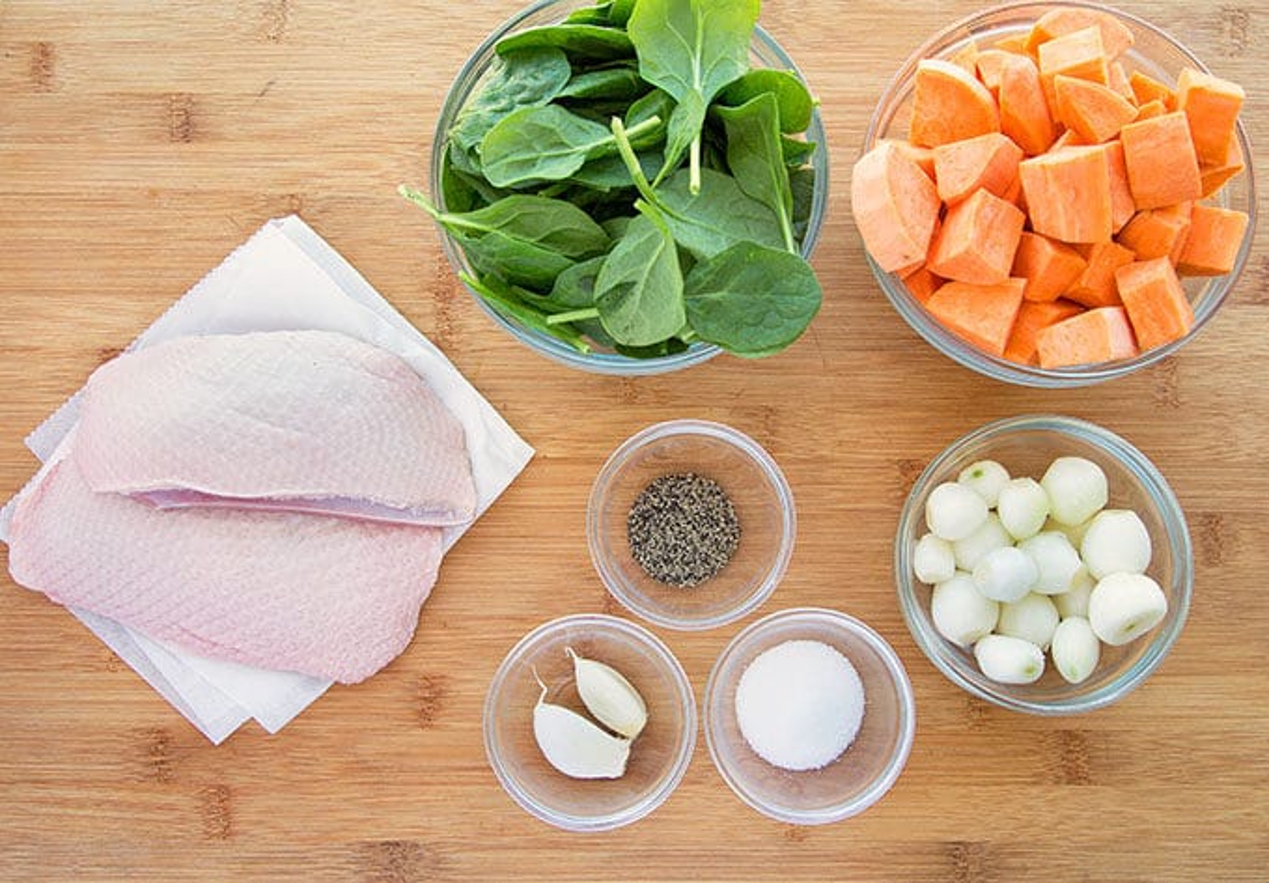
How far do you reckon the orange sweet potato piece near x=894, y=206 is from the glass bowl near x=1126, y=491? No need to be exact. Answer in a sentence.
I'd say 167 mm.
Give me the direct distance from the raw duck breast near x=277, y=428 to the small glass bowl of pepper near x=691, y=525. No need to be exact. Tell me briefly.
Approximately 170 mm.
How far is the glass bowl near x=1126, y=491 from me, looking through this camera? No need to be exact. Tell me briefly.
Estimated at 699 mm.
camera to the small glass bowl of pepper near x=691, y=525 distance pls
No need to be exact. Tell me briefly.
717 mm from the camera.
Could you work out the distance between the small glass bowl of salt near x=808, y=715 and point x=881, y=17? No need to be exact. Tell me briefly.
About 279 mm apart.
